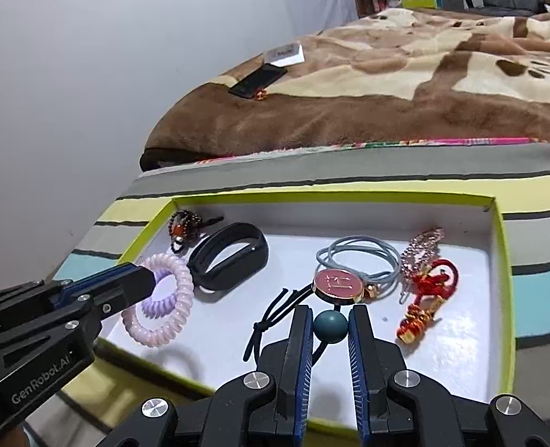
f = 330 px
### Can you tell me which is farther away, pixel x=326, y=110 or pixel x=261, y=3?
Pixel x=261, y=3.

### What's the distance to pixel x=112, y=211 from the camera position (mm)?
Roughly 423 mm.

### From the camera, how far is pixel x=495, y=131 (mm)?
Roughly 404 mm.

